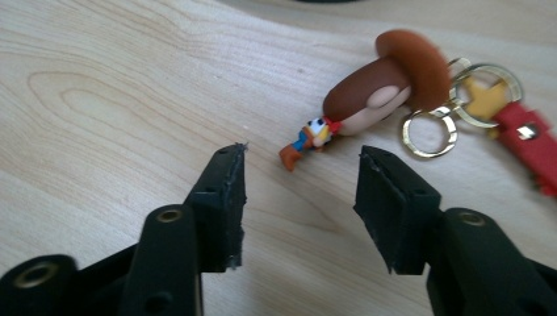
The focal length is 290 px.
Taking depth into account, what's the distance between point 555,184 and point 129,181?
Answer:
18.5 cm
If you stretched a string from point 438,294 straight to point 130,227, how long would it be?
Answer:
12.4 cm
In this image, is point 457,26 over 5.9 cm away from the camera?
Answer:
Yes
If I'm looking through this camera, how far away is point 319,45?
Answer:
14.2 cm
